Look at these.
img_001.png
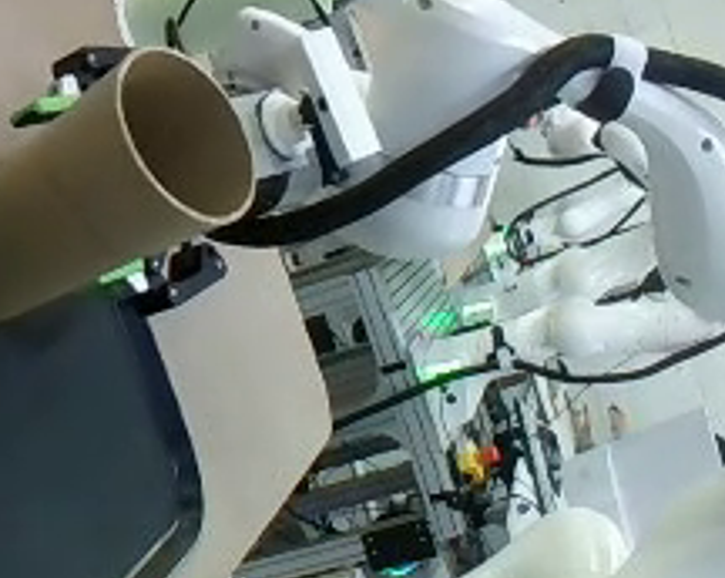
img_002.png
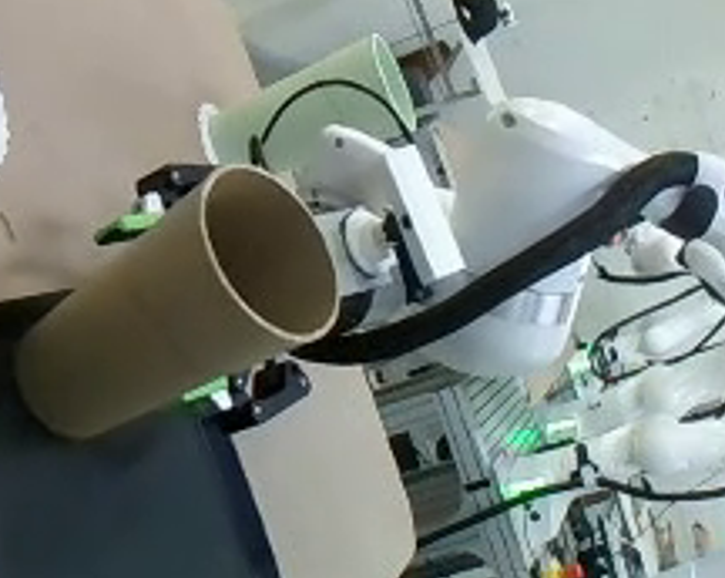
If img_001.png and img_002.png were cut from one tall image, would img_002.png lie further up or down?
up
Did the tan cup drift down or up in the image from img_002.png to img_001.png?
up
